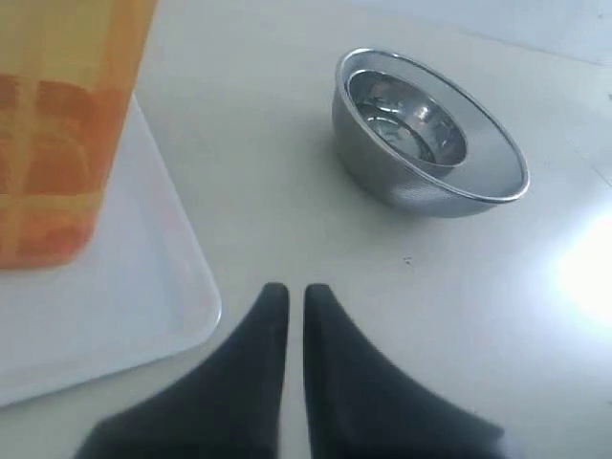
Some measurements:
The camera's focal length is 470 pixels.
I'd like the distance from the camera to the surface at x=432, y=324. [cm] 37.2cm or so.
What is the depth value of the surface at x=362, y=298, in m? Roughly 0.361m from the viewpoint.
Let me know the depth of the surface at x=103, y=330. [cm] Looks like 26.6cm.
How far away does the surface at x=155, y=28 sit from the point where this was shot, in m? I'd estimate 0.499m.
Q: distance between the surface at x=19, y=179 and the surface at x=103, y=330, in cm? Estimated: 9.6cm.
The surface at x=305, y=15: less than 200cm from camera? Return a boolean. true
